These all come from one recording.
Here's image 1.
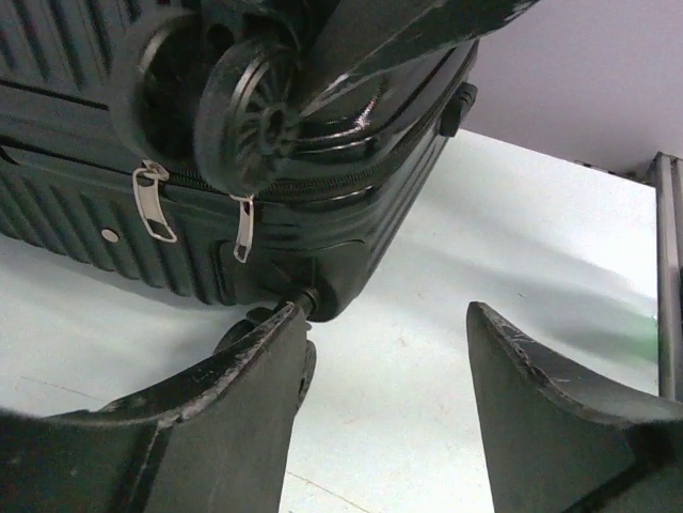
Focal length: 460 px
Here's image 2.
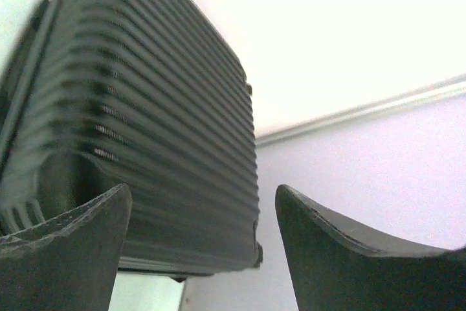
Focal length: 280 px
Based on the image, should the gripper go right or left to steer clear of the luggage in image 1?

right

